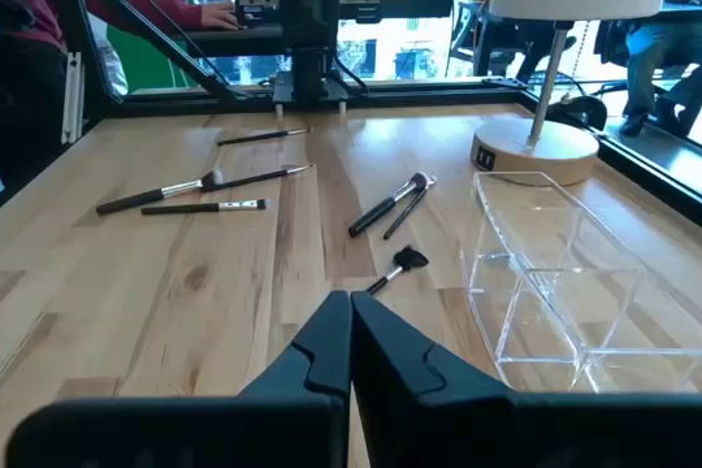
Give the distance from the end effector fingertips to the small brush located at (x=408, y=260). Report lengths in cm. Answer in JSON. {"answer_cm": 26}
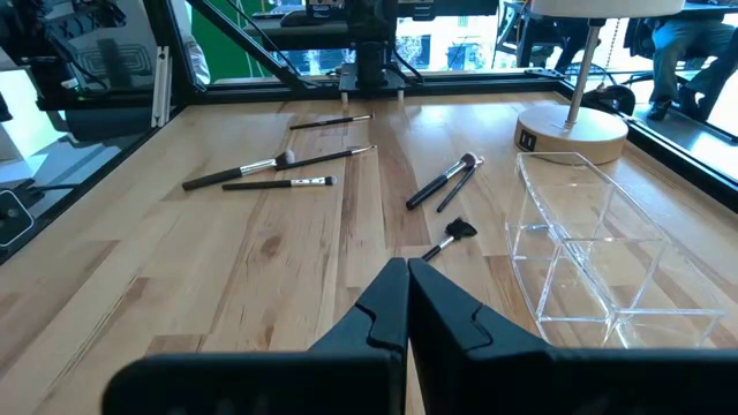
Give the distance from the end effector fingertips to the small brush located at (x=459, y=229). Report lengths in cm. Answer in JSON. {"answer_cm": 27}
